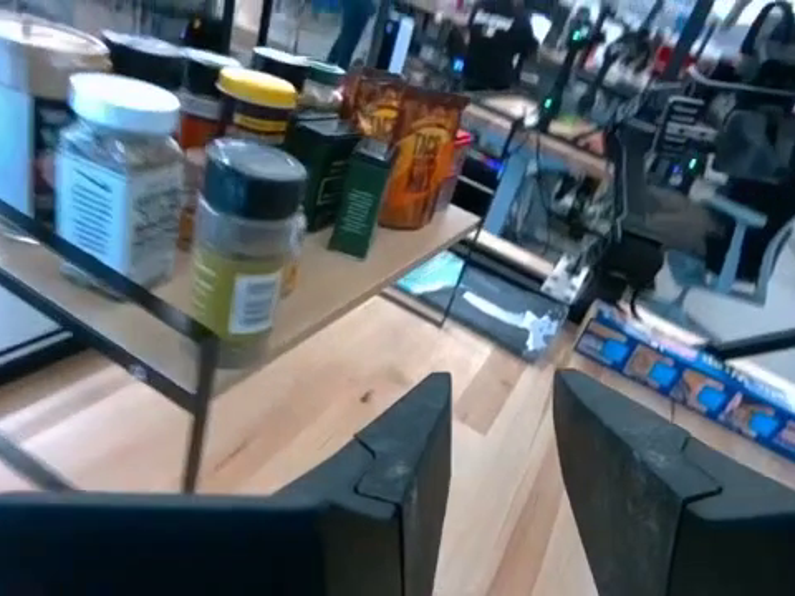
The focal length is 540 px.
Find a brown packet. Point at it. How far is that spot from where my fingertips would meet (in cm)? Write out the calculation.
Where the fingertips would meet: at (497, 396), depth ≈ 11.0 cm
Brown packet: at (431, 108), depth ≈ 45.1 cm
Ahead = object depth - fingertip depth = 45.1 - 11.0 = 34.1 cm
Right of the fingertips ≈ -2.4 cm
Down from the fingertips ≈ -18.3 cm
Straight-line distance = sqrt(ahead^2 + right^2 + down^2) = sqrt(34.1^2 + (-2.4)^2 + (-18.3)^2) = 38.8 cm
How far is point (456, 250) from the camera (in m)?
0.849
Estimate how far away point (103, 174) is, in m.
0.253
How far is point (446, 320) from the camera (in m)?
0.685
